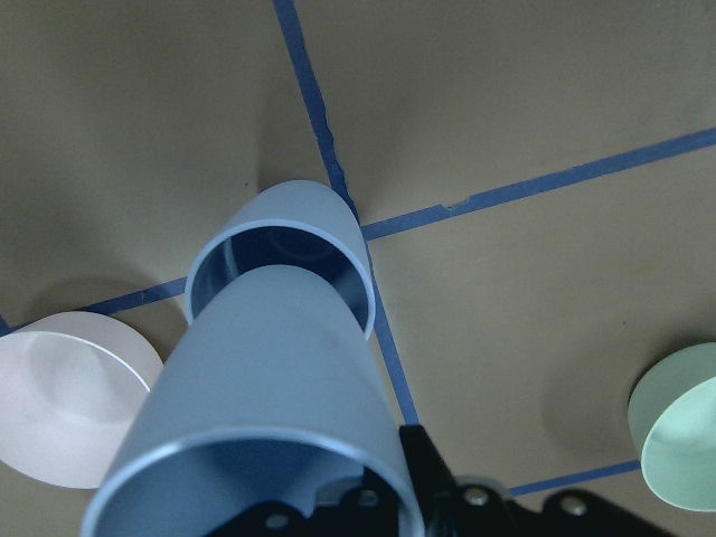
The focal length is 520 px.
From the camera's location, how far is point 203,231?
1.011 feet

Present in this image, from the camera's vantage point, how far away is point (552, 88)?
277 millimetres

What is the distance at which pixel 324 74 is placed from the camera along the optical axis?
0.896 feet

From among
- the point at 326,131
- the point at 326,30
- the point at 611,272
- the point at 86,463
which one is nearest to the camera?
the point at 326,30

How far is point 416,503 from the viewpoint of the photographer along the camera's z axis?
12.1cm

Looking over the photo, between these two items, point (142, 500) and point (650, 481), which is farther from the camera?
point (650, 481)

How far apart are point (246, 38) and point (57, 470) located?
0.29 m

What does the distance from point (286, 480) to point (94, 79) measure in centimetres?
22.8

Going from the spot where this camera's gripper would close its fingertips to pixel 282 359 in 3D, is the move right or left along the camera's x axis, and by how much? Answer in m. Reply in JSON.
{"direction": "left", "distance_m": 0.032}

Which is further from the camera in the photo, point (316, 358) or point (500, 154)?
point (500, 154)

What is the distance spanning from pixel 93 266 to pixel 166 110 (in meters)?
0.11

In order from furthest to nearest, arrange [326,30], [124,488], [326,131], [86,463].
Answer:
1. [86,463]
2. [326,131]
3. [326,30]
4. [124,488]

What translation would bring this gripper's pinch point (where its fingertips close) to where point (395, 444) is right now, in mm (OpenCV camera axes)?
(-3, -12, -25)

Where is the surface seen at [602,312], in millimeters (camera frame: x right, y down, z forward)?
(155, 28, 334)

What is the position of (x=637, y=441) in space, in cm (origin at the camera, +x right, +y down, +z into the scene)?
(18.1, 11.3, 33.9)

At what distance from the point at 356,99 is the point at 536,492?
0.32 metres

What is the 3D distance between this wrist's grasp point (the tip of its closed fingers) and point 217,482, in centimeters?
5.8

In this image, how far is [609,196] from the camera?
30.1 cm

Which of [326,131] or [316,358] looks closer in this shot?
[316,358]

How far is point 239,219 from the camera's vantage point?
0.21m

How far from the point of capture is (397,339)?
13.41 inches

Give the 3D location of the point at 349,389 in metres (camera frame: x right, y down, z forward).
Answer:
(-0.003, 0.032, 0.138)

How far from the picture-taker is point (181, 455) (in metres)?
0.16

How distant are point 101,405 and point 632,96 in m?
0.38

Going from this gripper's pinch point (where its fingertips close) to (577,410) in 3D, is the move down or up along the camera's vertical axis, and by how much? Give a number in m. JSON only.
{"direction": "down", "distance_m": 0.042}

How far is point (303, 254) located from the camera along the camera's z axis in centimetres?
30.0

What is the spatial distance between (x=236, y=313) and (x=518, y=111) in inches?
7.83
